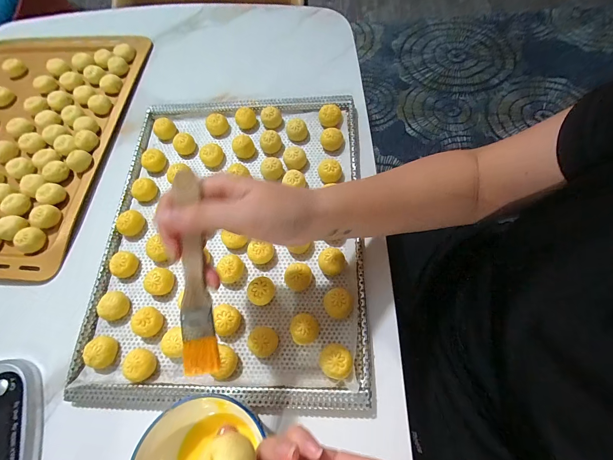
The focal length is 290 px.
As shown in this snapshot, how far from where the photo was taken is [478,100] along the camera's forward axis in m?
1.370

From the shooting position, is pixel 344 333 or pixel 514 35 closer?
pixel 344 333

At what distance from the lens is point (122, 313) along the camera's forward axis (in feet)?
1.068

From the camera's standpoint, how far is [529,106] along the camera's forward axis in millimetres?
1344

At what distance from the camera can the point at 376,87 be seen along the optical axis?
1419mm

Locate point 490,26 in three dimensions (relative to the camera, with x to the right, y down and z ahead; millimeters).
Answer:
(995, -1099, 1571)

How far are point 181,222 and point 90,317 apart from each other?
235 mm

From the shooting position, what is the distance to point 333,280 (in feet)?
1.095

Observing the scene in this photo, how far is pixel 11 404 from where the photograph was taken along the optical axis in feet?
0.970

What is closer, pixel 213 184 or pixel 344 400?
pixel 213 184

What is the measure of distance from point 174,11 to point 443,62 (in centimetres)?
136.0

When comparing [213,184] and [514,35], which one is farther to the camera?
[514,35]

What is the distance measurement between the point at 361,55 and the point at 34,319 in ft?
5.479

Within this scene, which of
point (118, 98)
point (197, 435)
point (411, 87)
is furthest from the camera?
point (411, 87)

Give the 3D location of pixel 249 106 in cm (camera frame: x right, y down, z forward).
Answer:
(-8.7, -18.8, 44.0)

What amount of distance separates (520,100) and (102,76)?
163.2cm

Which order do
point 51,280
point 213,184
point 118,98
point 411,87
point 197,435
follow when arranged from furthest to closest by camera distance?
point 411,87, point 118,98, point 51,280, point 197,435, point 213,184

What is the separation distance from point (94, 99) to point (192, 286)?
0.435 m

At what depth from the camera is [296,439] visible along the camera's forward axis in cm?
19.6

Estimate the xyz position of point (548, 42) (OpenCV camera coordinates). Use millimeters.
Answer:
(1220, -946, 1467)

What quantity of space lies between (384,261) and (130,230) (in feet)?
1.026

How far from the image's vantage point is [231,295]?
33.4cm

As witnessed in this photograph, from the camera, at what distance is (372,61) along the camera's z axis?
4.901 ft
